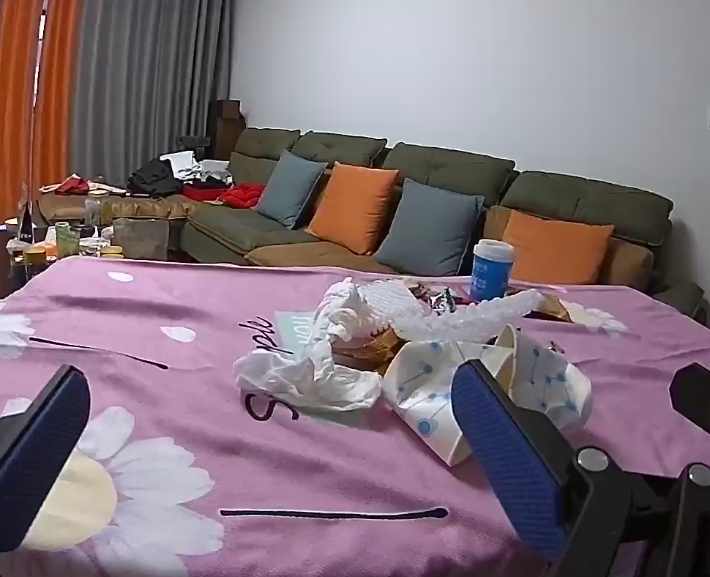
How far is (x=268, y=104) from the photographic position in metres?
3.371

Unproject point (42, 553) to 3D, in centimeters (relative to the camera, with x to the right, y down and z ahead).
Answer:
(-12.9, 12.5, 13.8)

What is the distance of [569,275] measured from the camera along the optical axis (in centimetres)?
135.5

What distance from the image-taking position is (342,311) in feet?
1.189

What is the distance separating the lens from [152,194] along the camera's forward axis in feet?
8.522

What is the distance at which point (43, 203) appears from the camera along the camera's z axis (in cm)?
207.0

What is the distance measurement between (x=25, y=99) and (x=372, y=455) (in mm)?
3856

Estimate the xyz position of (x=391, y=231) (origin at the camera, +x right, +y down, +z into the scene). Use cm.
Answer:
(15.8, -24.0, 192.4)

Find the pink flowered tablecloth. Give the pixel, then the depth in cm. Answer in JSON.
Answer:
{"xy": [193, 352], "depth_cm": 34.7}

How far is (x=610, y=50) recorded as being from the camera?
1.496 m

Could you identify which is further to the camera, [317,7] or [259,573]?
[317,7]

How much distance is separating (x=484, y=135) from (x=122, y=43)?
10.011 feet

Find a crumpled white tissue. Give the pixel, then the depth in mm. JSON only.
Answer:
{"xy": [303, 385], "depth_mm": 304}

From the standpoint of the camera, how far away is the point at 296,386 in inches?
11.94

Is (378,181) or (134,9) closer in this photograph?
(378,181)

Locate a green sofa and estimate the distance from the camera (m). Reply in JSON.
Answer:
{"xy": [451, 170], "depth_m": 1.972}

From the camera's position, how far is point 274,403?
0.302 metres

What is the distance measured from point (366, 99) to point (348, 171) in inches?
28.16

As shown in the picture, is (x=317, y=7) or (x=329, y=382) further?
(x=317, y=7)

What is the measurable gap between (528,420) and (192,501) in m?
0.182
